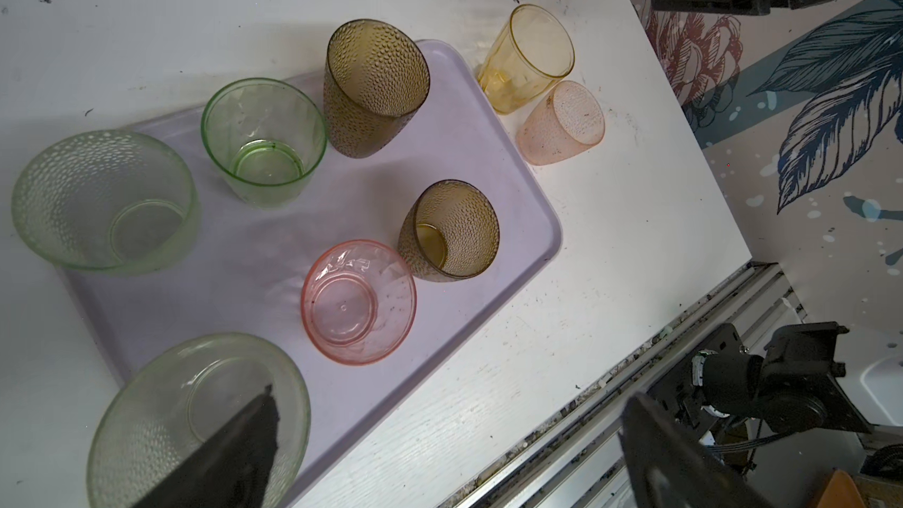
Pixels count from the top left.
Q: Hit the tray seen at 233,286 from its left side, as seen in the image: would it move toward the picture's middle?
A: yes
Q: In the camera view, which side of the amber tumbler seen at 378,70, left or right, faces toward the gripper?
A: right
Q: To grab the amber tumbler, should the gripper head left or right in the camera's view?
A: left
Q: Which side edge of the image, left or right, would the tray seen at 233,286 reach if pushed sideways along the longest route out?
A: right
